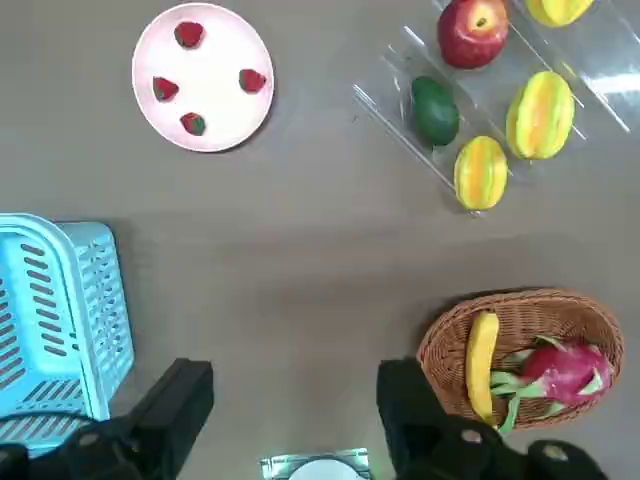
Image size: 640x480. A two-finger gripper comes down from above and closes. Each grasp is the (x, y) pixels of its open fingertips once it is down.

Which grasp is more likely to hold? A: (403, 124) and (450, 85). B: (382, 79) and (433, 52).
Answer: A

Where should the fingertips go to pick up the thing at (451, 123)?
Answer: [[421, 145], [443, 81]]

